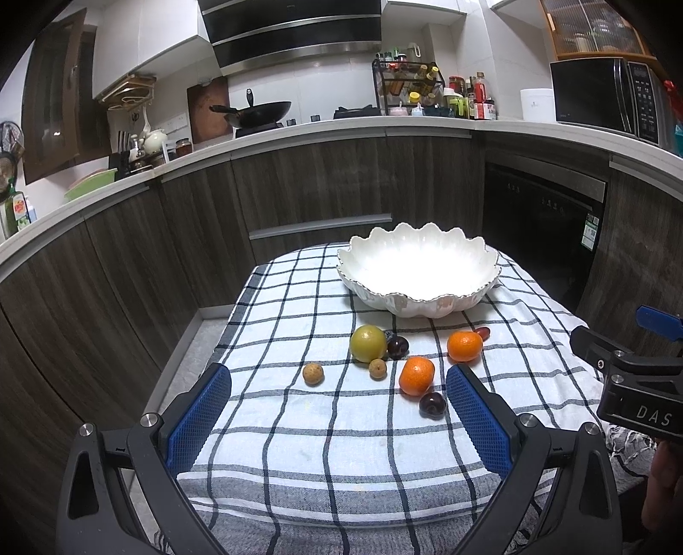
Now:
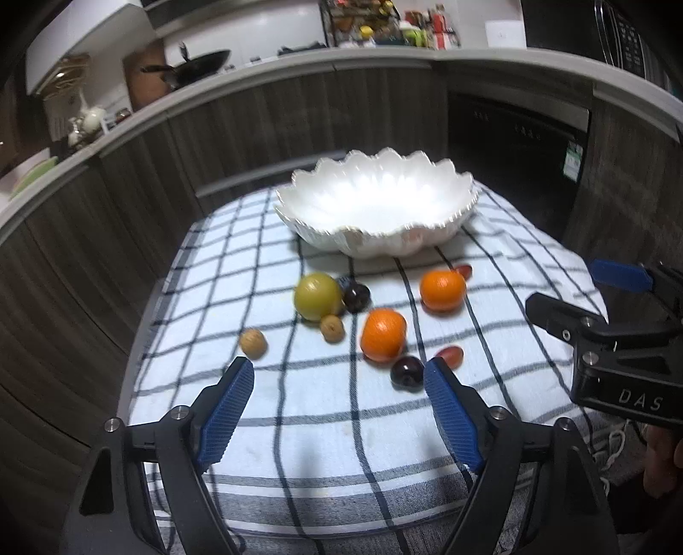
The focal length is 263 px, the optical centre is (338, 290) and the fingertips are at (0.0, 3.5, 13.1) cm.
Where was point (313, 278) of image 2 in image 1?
[368, 329]
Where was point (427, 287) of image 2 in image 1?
[453, 344]
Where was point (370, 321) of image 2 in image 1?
[409, 364]
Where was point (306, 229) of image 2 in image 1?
[363, 289]
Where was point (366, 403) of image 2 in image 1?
[399, 424]
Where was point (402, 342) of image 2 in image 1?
[430, 382]
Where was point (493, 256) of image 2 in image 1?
[508, 321]
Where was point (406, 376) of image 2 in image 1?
[431, 406]
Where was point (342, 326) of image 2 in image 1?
[386, 368]
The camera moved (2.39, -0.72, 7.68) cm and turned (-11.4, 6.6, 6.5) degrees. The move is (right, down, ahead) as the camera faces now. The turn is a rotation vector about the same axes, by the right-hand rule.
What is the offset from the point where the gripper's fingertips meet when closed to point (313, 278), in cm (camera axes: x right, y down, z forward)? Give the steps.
In image 1: (368, 329)
Lens distortion: small
Corrected for the turn = (368, 329) rotated by (11.4, -6.6, -6.5) degrees = (339, 274)
Disparity in x = 339 - 313 = 26 px
Pixels from centre = 339 - 338 = 1 px
Depth = (focal length * move right - pixels from centre * move ahead) / disparity = (263 * 2.39 - 1 * 7.68) / 26 = (628.57 - 7.68) / 26 = 620.89 / 26 = 23.9 cm
Right of the camera = (x - centre x) * depth / focal length = (313 - 338) * 23.9 / 263 = -2.3 cm
Down from the camera = (y - centre y) * depth / focal length = (278 - 290) * 23.9 / 263 = -1.1 cm
Offset = (right, down, depth) - fingertips = (-2.3, -1.1, 23.9) - (0.0, 3.5, 13.1) = (-2.3, -4.6, 10.8) cm
Between the fingers? no
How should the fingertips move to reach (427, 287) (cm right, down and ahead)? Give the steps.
In image 1: (453, 344)
Lens distortion: small
Corrected for the turn = (453, 344) rotated by (11.4, -6.6, -6.5) degrees = (419, 279)
Disparity in x = 419 - 427 = -8 px, too small to triangulate
Depth by eye ≈ 23.5 cm
Right of the camera ≈ 8.3 cm
Down from the camera ≈ -0.2 cm
Offset = (right, down, depth) - fingertips = (8.3, -0.2, 23.5) - (0.0, 3.5, 13.1) = (8.3, -3.7, 10.4) cm
Between the fingers? no
